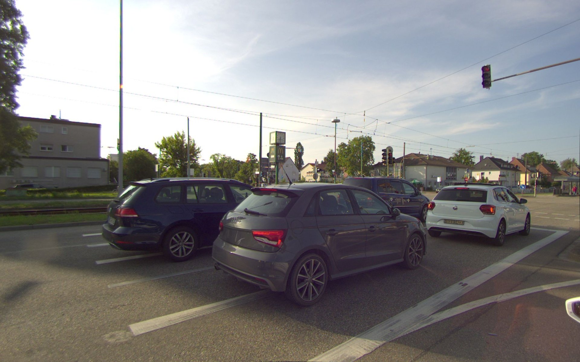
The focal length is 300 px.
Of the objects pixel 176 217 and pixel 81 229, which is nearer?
pixel 176 217

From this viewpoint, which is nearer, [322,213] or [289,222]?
[289,222]

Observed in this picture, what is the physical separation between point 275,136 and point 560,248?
2028 centimetres

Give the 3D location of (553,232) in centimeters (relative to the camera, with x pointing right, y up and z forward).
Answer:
(770, -140, 875)

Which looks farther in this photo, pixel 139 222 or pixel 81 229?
pixel 81 229

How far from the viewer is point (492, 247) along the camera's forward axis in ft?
21.9

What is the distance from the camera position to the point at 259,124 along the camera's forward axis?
120 feet

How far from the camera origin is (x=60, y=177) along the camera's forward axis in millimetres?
50571

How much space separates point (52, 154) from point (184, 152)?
21.3 metres

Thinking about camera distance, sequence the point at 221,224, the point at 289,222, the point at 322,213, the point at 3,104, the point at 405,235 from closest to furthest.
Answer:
the point at 289,222 < the point at 322,213 < the point at 221,224 < the point at 405,235 < the point at 3,104

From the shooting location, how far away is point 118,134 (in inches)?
426

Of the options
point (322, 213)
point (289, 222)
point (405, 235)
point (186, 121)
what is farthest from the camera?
point (186, 121)

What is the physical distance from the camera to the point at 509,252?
614cm

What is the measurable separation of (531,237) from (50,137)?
64607 mm

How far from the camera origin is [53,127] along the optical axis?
5092 cm

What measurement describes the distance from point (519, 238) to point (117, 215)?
30.4 ft

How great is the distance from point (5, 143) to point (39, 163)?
2298 centimetres

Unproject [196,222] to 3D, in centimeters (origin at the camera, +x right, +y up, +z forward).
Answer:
(-177, -70, 548)

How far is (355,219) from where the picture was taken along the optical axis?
414cm

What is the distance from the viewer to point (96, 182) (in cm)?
4491

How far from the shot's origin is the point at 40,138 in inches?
1969

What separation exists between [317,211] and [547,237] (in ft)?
25.6

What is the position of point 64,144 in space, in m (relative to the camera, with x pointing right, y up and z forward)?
(-39.85, 6.54, 52.04)
